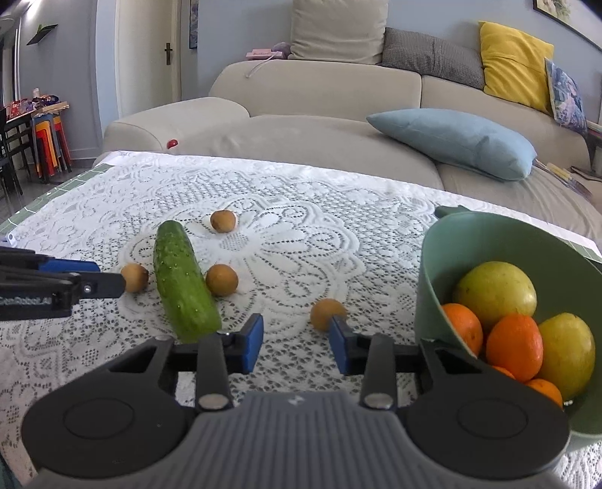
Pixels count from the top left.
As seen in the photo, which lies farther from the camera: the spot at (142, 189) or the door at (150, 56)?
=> The door at (150, 56)
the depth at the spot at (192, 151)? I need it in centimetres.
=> 64.1 centimetres
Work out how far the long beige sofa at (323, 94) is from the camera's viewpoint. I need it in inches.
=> 42.1 inches
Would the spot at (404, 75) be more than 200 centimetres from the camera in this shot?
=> Nope
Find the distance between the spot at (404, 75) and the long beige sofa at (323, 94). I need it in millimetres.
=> 372 millimetres
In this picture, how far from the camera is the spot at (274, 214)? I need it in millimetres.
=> 347 millimetres
